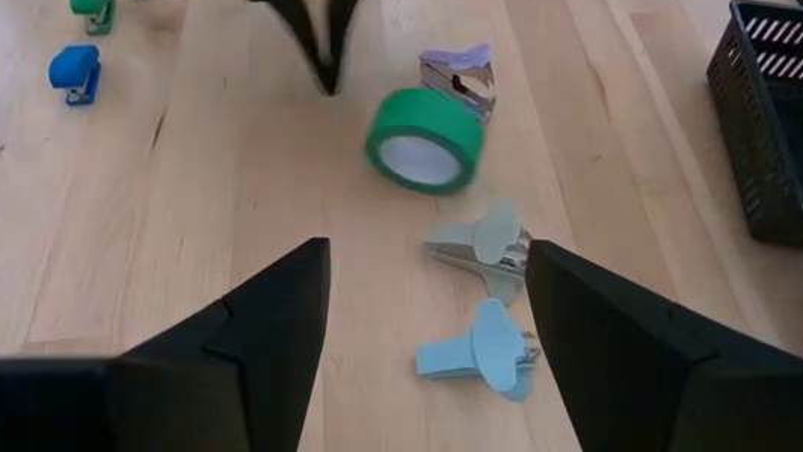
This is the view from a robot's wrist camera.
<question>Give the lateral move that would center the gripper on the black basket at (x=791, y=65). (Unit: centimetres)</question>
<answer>26.3 centimetres to the right</answer>
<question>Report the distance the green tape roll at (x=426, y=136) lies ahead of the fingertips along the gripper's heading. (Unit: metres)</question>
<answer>0.144 metres</answer>
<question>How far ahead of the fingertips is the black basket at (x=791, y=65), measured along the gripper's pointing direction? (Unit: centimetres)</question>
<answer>24.0 centimetres</answer>
